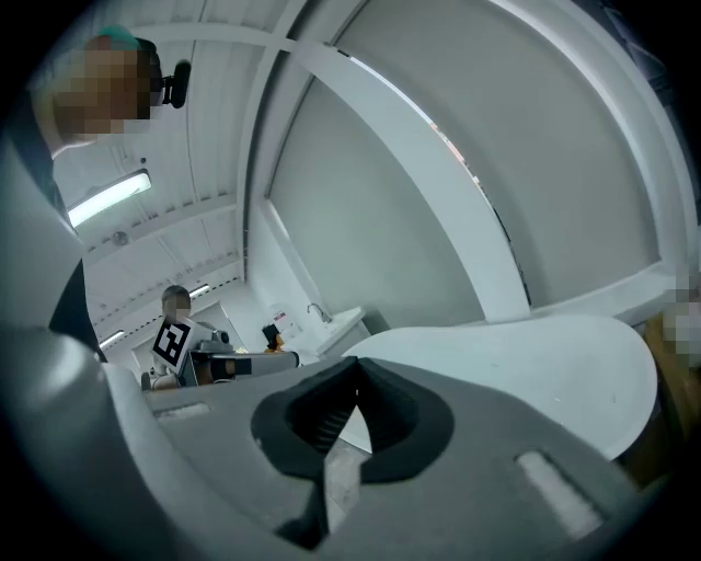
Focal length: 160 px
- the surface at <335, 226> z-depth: 1.4 m.
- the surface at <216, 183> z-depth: 1.6 m.
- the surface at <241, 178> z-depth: 1.6 m.
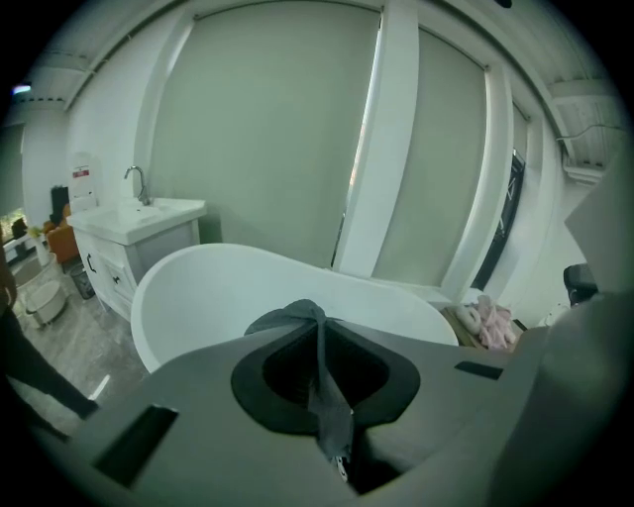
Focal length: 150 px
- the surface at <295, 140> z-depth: 0.7 m.
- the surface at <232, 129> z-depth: 0.7 m.
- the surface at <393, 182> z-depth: 0.7 m.
